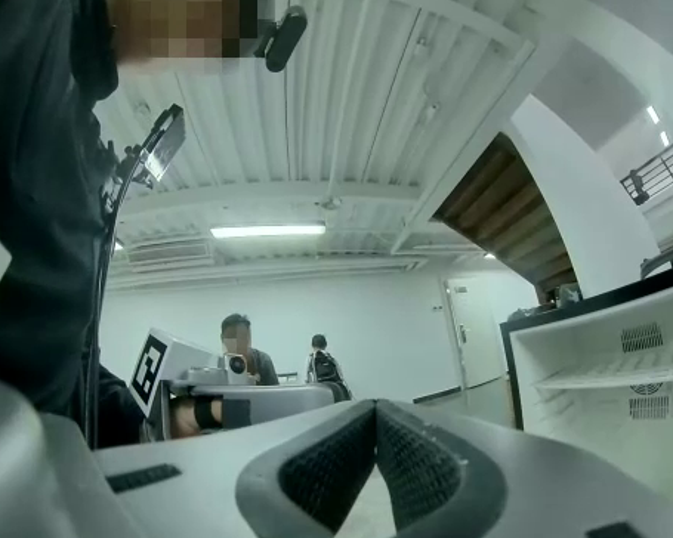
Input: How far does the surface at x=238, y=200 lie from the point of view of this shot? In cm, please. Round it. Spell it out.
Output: Two hundred fourteen centimetres
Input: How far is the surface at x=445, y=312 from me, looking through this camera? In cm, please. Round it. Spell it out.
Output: Three hundred sixty-four centimetres
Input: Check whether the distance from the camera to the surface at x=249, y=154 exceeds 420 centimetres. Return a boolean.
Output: False
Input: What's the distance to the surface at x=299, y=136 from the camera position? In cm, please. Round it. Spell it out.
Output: One hundred seventy-nine centimetres
